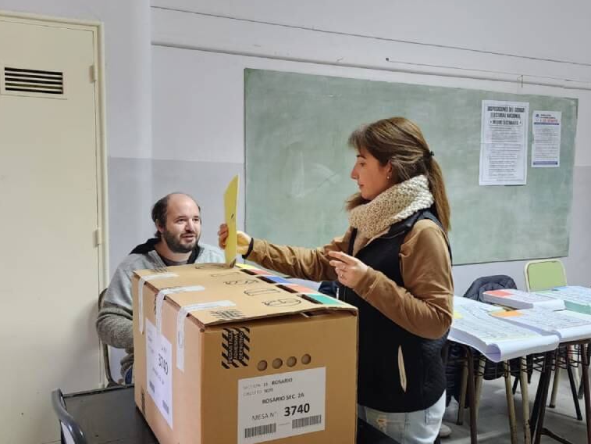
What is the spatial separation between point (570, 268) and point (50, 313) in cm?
387

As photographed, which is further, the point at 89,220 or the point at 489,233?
the point at 489,233

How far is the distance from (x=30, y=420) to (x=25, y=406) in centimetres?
8

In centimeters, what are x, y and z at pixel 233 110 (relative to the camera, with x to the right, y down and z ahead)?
(-34, -62, 346)

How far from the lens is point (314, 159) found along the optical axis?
369cm

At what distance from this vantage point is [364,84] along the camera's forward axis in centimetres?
383

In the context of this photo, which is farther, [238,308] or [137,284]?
[137,284]

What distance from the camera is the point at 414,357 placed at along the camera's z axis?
1.57 metres

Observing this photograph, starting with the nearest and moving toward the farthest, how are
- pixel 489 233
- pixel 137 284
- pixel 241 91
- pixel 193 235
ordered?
1. pixel 137 284
2. pixel 193 235
3. pixel 241 91
4. pixel 489 233

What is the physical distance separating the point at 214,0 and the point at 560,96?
2788mm

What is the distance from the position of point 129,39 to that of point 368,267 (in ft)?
6.90

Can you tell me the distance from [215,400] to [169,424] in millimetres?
265

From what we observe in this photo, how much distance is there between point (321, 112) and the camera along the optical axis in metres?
3.69

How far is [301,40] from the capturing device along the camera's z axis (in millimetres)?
3620

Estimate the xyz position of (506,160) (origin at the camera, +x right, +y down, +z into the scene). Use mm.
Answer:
(1569, -457, 4393)

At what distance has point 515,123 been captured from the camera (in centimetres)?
440

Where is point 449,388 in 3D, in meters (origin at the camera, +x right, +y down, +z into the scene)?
(0.80, 0.87, 3.09)

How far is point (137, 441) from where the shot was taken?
133cm

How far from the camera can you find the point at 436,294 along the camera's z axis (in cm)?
147

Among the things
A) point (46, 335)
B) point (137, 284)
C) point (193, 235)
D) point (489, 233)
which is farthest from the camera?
point (489, 233)

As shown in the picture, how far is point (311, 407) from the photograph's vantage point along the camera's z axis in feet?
3.44

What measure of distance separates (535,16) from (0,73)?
359 cm
